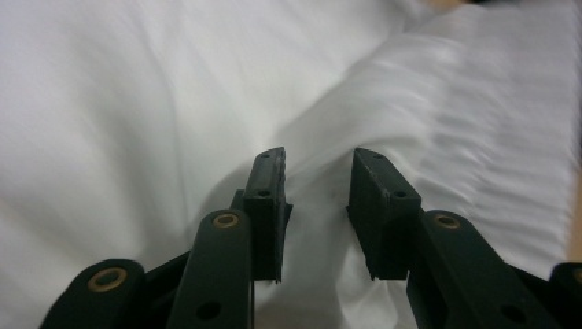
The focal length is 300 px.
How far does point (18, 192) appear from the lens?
0.381 ft

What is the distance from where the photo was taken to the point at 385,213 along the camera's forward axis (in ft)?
0.26

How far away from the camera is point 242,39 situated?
0.19 m

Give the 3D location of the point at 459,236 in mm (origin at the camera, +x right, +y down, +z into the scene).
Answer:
(38, 16, 68)

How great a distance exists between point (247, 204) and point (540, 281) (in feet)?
0.23

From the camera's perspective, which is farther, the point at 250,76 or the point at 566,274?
the point at 250,76

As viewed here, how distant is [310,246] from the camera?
0.14 m

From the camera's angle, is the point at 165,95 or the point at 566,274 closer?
the point at 566,274

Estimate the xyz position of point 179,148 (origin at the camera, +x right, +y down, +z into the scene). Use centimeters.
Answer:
(-5.6, -0.8, 15.0)

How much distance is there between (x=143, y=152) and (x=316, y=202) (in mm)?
88

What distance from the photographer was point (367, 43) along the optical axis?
9.35 inches

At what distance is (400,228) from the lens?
79 mm

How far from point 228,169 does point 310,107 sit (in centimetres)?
7.1

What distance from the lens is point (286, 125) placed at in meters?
0.19

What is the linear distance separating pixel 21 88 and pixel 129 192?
0.202 feet

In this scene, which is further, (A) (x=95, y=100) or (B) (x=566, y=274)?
(A) (x=95, y=100)

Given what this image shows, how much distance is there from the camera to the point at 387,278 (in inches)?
3.31
